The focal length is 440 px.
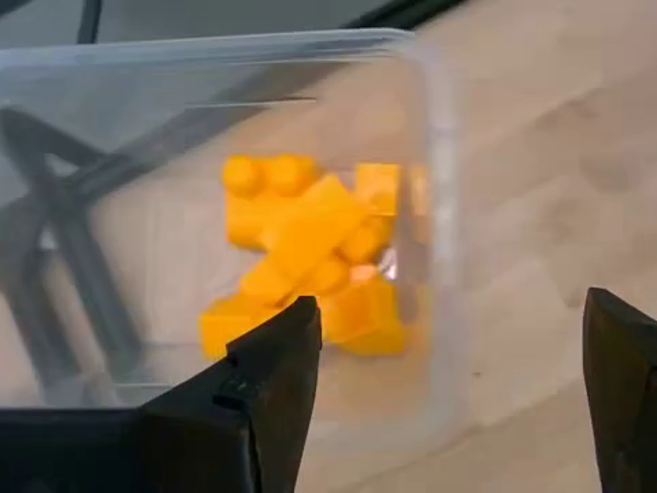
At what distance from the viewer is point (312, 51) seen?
8.32 inches

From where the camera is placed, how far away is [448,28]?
351mm

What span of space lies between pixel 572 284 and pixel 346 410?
194mm

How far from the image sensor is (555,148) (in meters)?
0.328

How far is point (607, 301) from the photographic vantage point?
0.091 m

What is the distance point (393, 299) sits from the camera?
1.014ft

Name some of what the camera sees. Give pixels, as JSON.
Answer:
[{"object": "clear bin", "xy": [197, 56]}]

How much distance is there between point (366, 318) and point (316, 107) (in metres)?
0.177

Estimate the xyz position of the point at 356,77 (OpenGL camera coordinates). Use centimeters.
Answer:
(2.3, 13.7, -35.9)

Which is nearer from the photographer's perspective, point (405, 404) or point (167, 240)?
point (405, 404)

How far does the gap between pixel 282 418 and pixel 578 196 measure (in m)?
0.320

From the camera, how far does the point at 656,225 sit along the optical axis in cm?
31.0

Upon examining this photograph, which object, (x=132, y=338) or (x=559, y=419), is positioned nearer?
(x=559, y=419)

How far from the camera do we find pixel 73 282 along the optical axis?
0.364m

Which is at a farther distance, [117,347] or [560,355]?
[117,347]

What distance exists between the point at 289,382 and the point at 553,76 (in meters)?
0.349

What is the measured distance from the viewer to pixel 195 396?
0.066 metres

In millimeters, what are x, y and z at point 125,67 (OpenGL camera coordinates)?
(-101, 89, -229)
